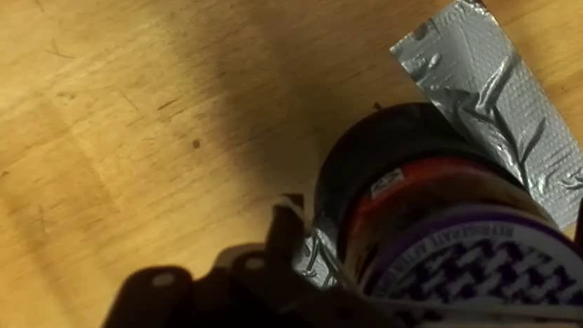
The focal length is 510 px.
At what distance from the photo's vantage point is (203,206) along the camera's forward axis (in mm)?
272

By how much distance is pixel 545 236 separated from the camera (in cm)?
12.6

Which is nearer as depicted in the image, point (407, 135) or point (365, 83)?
point (407, 135)

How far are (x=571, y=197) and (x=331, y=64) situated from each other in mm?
138

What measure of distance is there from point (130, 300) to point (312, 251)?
169mm

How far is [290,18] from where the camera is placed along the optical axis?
249 mm

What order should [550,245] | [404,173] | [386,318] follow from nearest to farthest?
[386,318] → [550,245] → [404,173]

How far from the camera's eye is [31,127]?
275mm

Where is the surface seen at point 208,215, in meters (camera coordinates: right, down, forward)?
(-0.042, 0.026, 0.273)

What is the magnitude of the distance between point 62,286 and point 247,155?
122 mm

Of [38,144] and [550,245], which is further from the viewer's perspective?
[38,144]

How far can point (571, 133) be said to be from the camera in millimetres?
243

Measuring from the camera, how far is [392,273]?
0.133 m

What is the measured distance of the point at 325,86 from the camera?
0.831 ft

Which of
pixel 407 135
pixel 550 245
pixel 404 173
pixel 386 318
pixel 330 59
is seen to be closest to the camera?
pixel 386 318

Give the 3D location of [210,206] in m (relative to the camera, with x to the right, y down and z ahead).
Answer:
(-0.041, 0.022, 0.272)

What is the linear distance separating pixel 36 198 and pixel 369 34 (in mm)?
190

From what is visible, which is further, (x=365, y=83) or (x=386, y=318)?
(x=365, y=83)

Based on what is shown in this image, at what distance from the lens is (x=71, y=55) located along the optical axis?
0.266 metres

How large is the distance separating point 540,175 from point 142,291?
0.209m

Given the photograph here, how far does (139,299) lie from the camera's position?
0.105 meters

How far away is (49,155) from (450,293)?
0.728ft

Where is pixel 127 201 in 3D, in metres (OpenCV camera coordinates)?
(-0.083, 0.019, 0.277)
